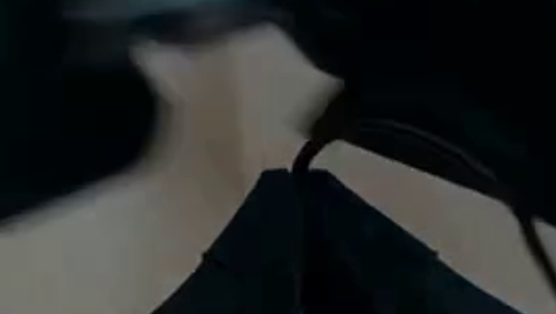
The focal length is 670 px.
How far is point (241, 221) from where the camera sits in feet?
0.28

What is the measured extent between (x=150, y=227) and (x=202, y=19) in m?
0.15

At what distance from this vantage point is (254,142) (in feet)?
0.81

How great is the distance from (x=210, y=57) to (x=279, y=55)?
0.03 metres

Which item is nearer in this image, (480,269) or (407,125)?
(407,125)

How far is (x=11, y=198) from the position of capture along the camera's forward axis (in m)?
0.08

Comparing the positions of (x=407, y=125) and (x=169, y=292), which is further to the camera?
(x=169, y=292)

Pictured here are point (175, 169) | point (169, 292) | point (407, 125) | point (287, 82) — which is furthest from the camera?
point (287, 82)

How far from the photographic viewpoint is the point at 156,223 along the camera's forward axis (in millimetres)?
226

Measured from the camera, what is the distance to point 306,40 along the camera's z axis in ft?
0.36

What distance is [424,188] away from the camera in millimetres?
241

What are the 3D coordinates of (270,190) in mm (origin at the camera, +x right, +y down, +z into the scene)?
(-1, 4, 97)

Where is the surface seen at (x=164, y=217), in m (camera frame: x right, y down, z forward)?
(-0.038, 0.020, 0.228)

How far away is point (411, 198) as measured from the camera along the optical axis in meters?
0.24

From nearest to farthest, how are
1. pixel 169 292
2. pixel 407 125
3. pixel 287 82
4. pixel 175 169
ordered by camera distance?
pixel 407 125 < pixel 169 292 < pixel 175 169 < pixel 287 82

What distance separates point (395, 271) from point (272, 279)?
13 millimetres

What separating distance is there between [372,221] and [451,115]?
3.1 cm

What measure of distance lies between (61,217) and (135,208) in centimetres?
2.5

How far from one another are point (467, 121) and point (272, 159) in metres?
0.14

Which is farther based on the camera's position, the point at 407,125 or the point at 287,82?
the point at 287,82

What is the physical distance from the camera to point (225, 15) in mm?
87

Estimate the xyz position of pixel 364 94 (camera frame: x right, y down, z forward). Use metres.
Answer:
(0.014, -0.010, 0.110)

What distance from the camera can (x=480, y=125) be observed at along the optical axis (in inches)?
4.28
